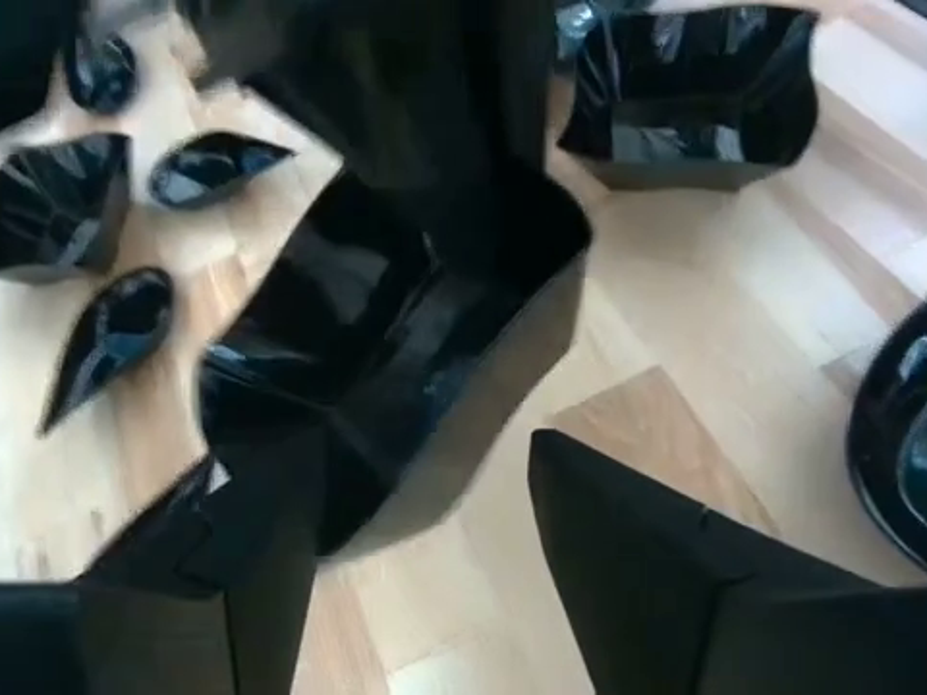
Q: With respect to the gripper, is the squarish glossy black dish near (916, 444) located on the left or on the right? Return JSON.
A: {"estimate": "right"}
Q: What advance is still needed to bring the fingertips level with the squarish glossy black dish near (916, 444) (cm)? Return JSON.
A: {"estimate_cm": 6.3}
